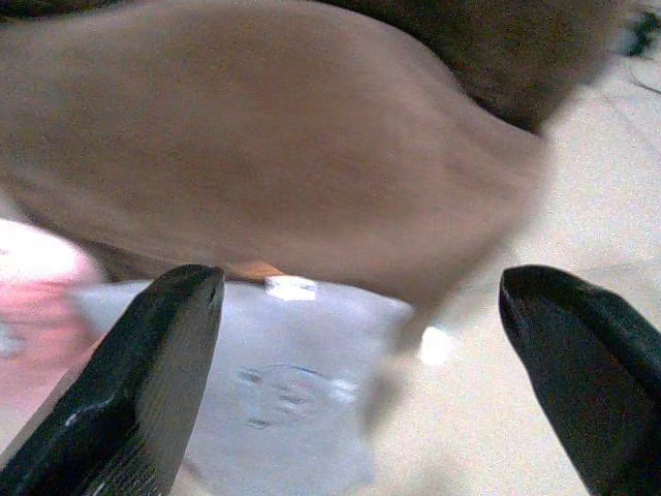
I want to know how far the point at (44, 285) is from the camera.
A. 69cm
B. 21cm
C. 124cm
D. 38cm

D

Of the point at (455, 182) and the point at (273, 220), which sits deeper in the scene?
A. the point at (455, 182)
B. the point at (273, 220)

A

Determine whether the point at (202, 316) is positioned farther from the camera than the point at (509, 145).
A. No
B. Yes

A

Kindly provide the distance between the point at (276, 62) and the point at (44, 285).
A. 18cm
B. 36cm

B

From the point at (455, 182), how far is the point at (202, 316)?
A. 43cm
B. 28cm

A

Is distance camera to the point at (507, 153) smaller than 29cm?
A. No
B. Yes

A

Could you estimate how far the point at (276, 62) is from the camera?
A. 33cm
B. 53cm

B

